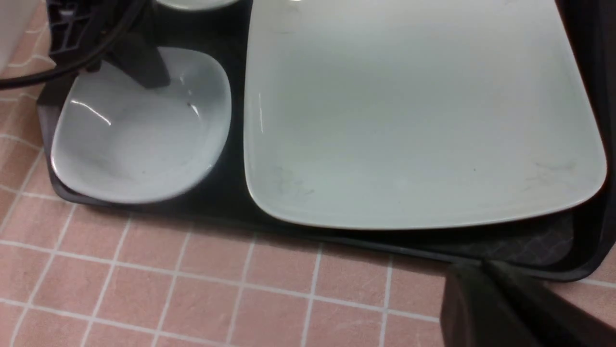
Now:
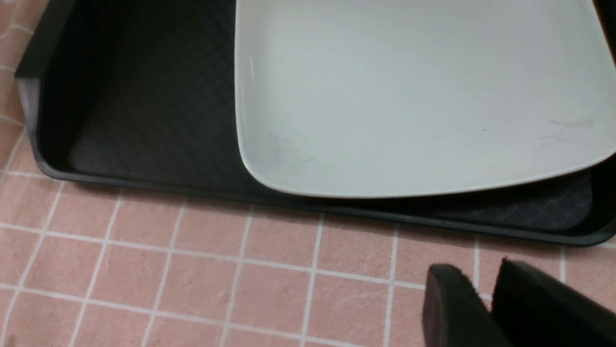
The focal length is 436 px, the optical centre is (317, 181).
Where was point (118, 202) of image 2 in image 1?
[127, 225]
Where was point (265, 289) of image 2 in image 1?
[265, 313]
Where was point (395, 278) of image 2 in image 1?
[389, 307]
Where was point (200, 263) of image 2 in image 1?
[203, 287]
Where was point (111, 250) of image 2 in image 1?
[118, 271]
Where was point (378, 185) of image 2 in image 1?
[375, 218]
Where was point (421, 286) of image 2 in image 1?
[413, 315]
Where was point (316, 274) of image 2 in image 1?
[314, 301]
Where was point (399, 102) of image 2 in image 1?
[396, 140]
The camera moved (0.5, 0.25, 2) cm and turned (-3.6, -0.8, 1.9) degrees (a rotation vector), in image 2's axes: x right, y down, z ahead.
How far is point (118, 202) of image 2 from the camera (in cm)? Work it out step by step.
Match in image 1: (127, 225)
Lens distortion: small
Without the rotation = (127, 225) rotated by (3.6, 0.8, -1.9) degrees = (136, 203)
Parallax in x = 136 − 118 = 18 px
Pixels from centre = 136 − 317 = -181 px
Depth = (focal length × move right − pixels from centre × move ahead) ÷ parallax = (436 × 0.5 − (-181) × 2) ÷ 18 = (218 − (-362)) ÷ 18 = 580 ÷ 18 = 32.2 cm
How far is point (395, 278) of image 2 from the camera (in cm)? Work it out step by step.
Match in image 1: (389, 307)
Lens distortion: small
Without the rotation = (389, 307) rotated by (3.6, 0.8, -1.9) degrees = (398, 276)
Parallax in x = 398 − 395 = 3 px, too small to triangulate
Depth by eye ≈ 28.0 cm
